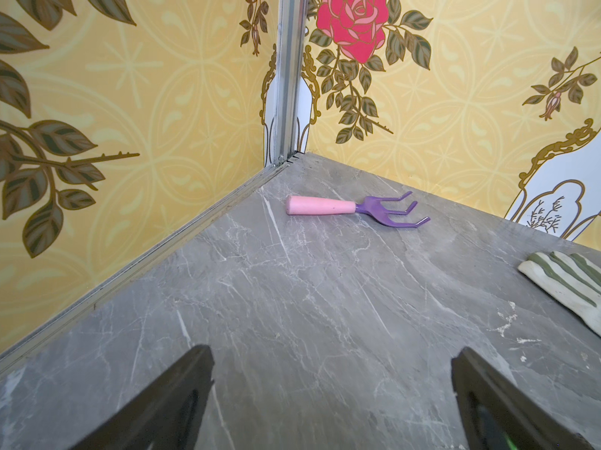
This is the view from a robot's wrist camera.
Along the line the hand is pointing, how far ahead of the fingertips does the pink handle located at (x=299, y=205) lie? Use cm. No need to be exact. Tell me briefly.
26 cm or so.
hmm, the pink handle... left of my hand or right? Tell me briefly.
Left, judging by the image.
